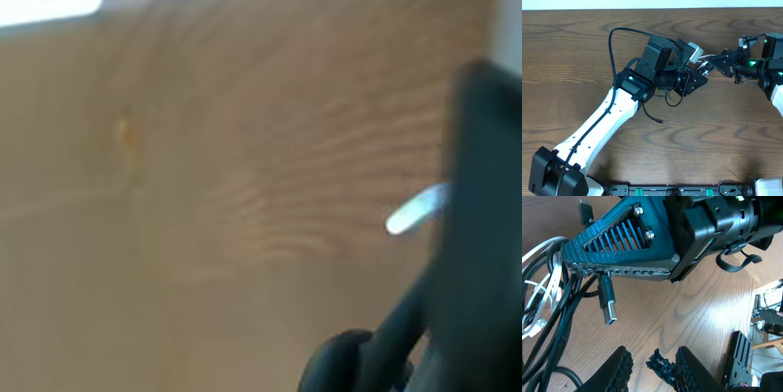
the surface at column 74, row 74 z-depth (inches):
40
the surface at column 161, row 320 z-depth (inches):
40
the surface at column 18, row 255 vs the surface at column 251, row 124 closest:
surface at column 251, row 124
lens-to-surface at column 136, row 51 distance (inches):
35
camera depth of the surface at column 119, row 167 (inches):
40
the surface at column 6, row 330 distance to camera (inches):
37
